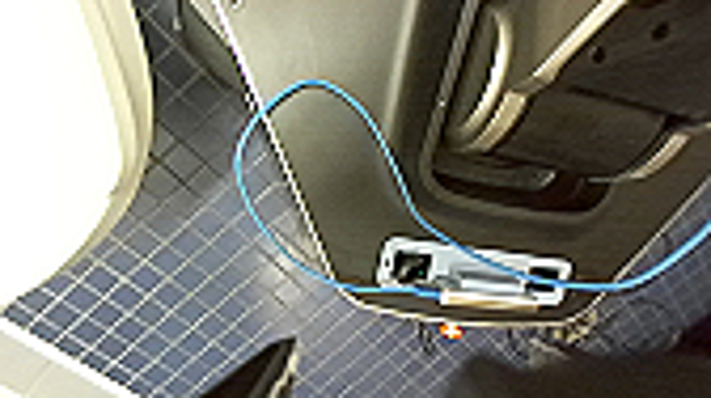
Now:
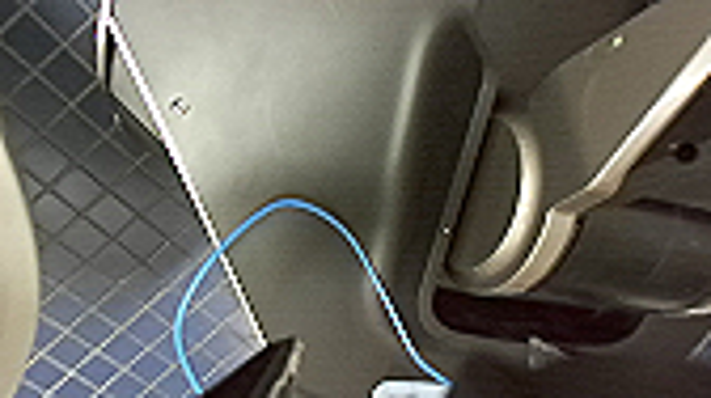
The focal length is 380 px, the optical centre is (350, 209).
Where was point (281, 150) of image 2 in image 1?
[312, 39]
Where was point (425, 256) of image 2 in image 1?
[425, 124]
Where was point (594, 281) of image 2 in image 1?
[552, 128]
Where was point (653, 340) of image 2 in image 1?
[616, 210]
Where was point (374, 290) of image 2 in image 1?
[385, 158]
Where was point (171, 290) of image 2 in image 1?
[210, 207]
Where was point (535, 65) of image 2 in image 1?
out of view
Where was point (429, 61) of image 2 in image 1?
out of view
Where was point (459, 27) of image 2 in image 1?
out of view
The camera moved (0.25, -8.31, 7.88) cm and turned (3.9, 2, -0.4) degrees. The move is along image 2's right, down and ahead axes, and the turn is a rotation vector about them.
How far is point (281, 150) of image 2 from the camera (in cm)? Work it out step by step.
Same point in image 1: (312, 39)
Lens distortion: small
Without the rotation = (312, 39) rotated by (-3.9, -2, 0.4) degrees = (301, 68)
Shift in y = 68 - 150 = -82 px
Pixels from centre = 68 - 209 = -141 px
Depth = (focal length × move down - pixels from centre × move ahead) / shift = (380 × (-8.31) - (-141) × 7.88) / (-82) = (-3157.8 - (-1111.08)) / (-82) = -2046.72 / (-82) = 25.0 cm
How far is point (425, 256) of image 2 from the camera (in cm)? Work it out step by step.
Same point in image 1: (425, 124)
Lens distortion: small
Without the rotation = (425, 124) rotated by (-3.9, -2, 0.4) degrees = (411, 152)
Shift in y = 152 - 256 = -104 px
Pixels from centre = 152 - 209 = -57 px
Depth = (focal length × move down - pixels from centre × move ahead) / shift = (380 × (-8.31) - (-57) × 7.88) / (-104) = (-3157.8 - (-449.16)) / (-104) = -2708.64 / (-104) = 26.0 cm
